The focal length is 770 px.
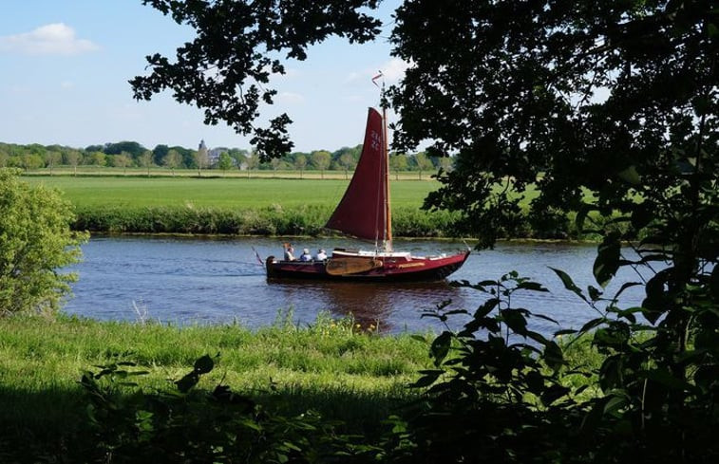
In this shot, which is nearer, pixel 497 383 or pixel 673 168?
pixel 673 168

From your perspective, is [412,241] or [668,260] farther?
[412,241]

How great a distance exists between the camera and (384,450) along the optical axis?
2.97 meters

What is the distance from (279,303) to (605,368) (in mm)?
23279

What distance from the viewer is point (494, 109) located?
6.30 m

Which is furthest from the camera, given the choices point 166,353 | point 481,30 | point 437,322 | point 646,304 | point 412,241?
point 412,241

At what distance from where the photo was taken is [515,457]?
2.65 metres

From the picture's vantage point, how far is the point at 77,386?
21.2 ft

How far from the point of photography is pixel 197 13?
5363mm

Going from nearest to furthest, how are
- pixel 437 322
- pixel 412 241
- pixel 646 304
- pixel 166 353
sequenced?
1. pixel 646 304
2. pixel 166 353
3. pixel 437 322
4. pixel 412 241

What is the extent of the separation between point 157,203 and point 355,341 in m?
43.4

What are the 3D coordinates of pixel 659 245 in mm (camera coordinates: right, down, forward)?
(1003, 44, 2572)

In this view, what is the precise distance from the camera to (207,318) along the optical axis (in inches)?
881

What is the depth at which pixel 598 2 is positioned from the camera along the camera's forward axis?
629cm

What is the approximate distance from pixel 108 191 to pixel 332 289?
148ft

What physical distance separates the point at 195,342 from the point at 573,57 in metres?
6.39

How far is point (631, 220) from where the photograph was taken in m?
2.43

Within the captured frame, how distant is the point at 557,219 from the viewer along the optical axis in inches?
252

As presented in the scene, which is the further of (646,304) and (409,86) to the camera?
(409,86)

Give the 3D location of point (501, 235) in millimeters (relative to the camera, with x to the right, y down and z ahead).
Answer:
(1337, 36, 7223)

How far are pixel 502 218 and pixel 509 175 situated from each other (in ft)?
2.36

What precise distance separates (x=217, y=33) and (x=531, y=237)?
3541cm

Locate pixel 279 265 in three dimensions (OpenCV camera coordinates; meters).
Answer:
(-3.12, 1.30, 30.08)
